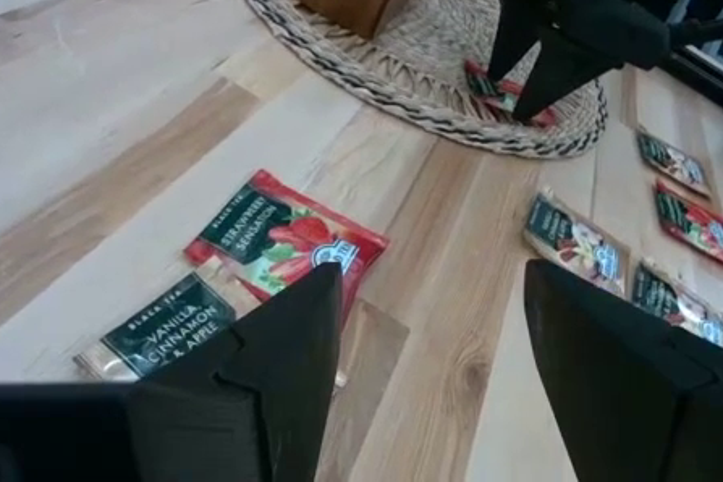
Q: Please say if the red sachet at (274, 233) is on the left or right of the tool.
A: Left
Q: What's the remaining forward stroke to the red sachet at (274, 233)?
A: 0.131 meters
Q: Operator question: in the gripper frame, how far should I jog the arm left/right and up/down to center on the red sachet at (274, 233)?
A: Left 0.065 meters and down 0.046 meters
